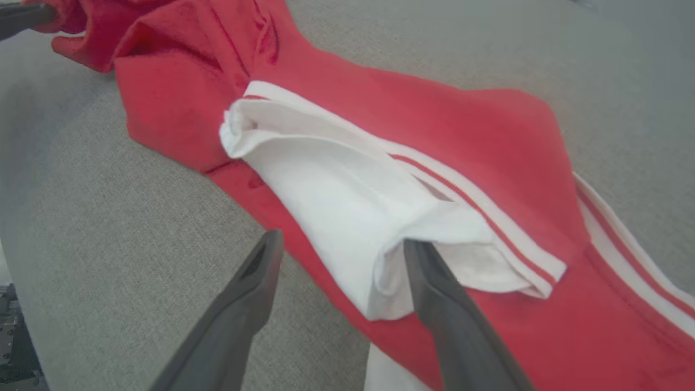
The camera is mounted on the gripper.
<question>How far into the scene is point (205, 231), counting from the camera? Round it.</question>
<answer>The depth is 0.16 m.</answer>
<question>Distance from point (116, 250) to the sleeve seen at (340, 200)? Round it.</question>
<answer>About 0.14 m.</answer>
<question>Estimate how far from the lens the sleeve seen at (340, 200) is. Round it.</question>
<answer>It's about 0.11 m away.</answer>
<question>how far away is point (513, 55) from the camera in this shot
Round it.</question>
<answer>About 0.21 m from the camera.</answer>
